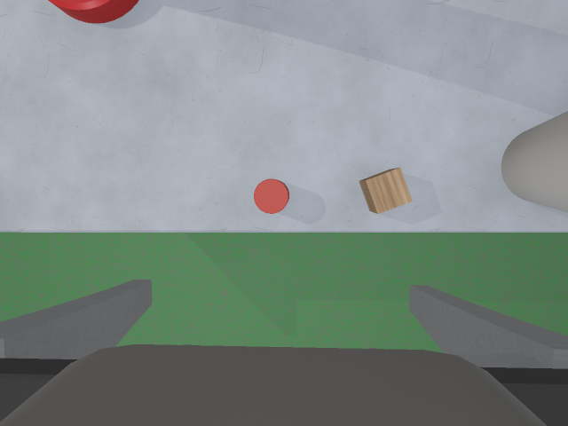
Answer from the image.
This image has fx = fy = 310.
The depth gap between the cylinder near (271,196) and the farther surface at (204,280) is 100.1 cm.
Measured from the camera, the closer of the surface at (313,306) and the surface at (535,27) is the surface at (535,27).
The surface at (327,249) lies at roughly 119.9 cm from the camera.
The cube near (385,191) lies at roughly 22.5 cm from the camera.
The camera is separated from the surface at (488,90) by 24.1 cm.
